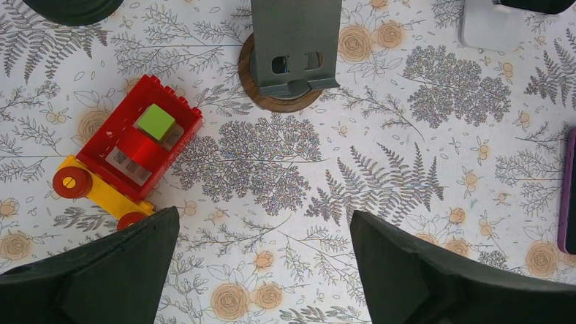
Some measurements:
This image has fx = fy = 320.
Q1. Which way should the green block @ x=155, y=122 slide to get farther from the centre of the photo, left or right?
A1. Left

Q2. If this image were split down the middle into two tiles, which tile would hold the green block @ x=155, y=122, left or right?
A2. Left

